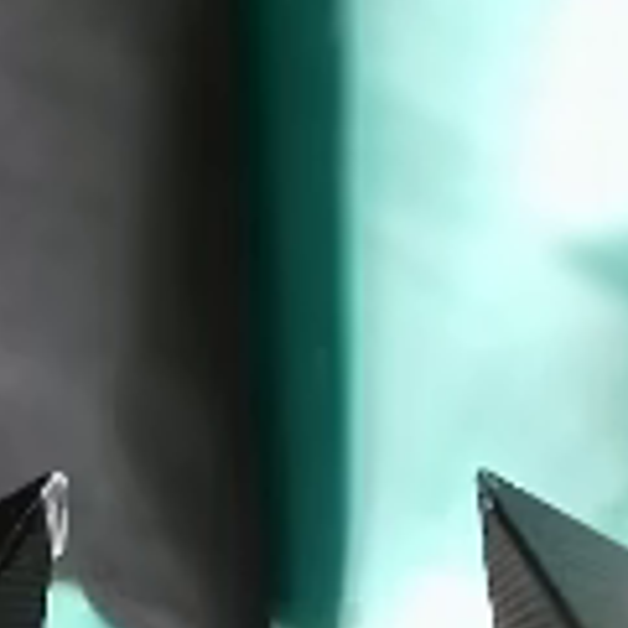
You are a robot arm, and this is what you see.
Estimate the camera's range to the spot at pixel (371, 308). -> Approx. 0.161 m.
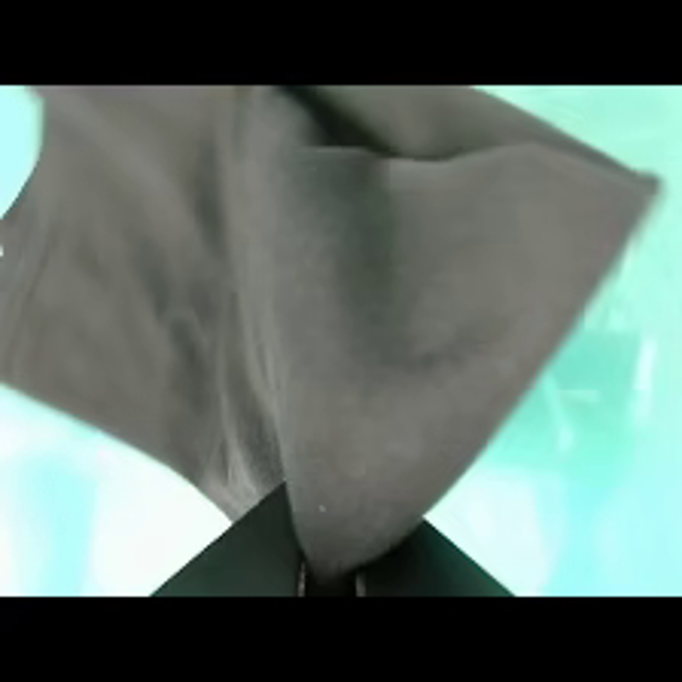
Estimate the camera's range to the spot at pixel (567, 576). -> Approx. 0.294 m.
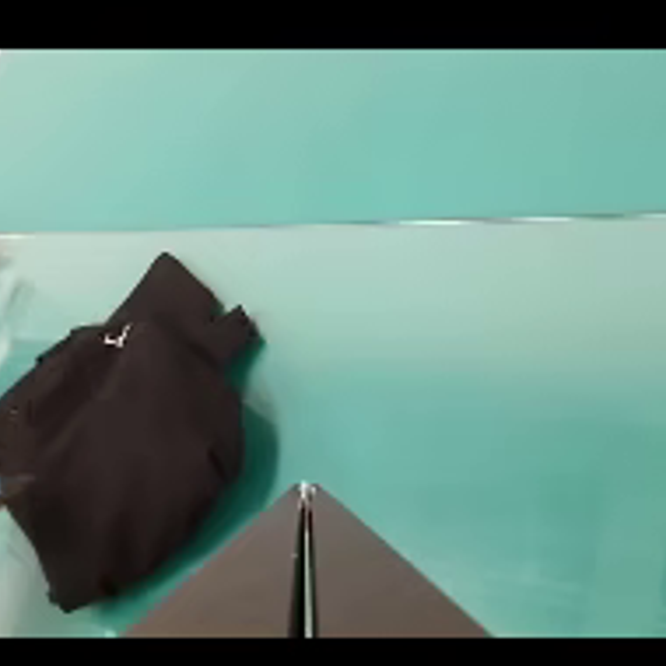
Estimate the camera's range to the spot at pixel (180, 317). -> Approx. 0.632 m.
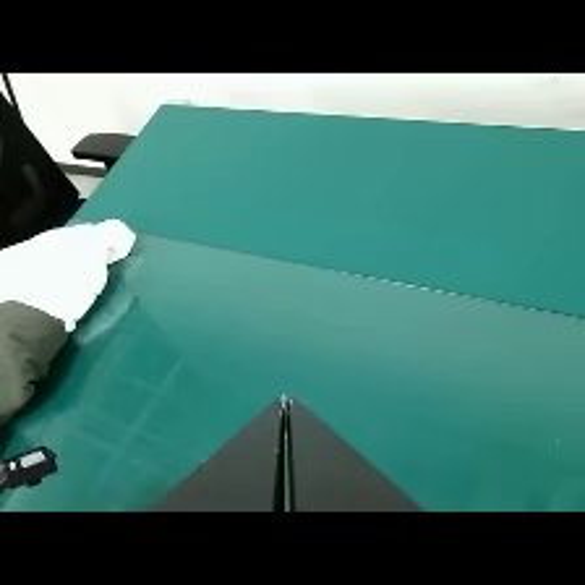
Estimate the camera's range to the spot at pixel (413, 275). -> Approx. 0.730 m.
